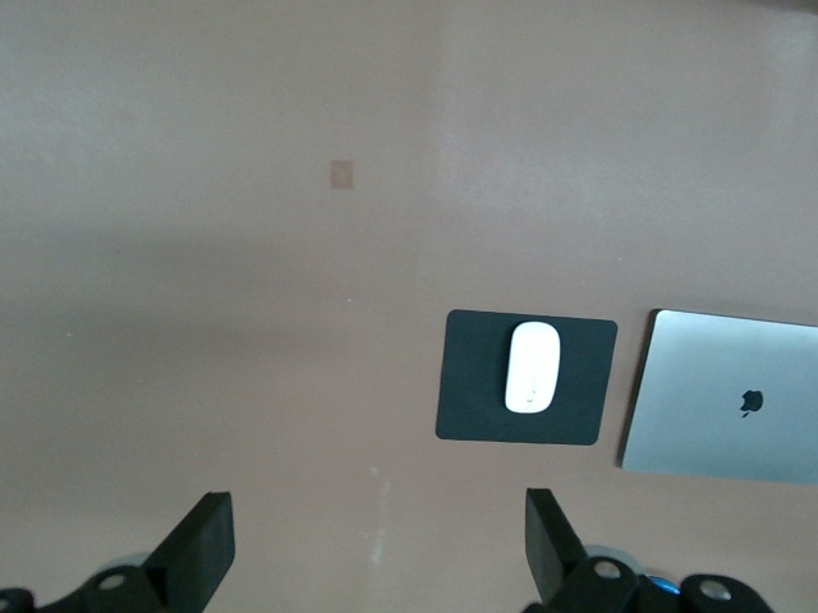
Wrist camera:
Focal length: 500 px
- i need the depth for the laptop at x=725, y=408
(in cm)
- Looks like 62.9 cm.
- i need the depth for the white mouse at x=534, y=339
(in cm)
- Looks like 57.9 cm.
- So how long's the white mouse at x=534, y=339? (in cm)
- I'd say 11.2 cm.
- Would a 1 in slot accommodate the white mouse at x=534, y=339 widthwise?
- no
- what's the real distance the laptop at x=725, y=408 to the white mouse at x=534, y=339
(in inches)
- About 10.9 in, straight-line.
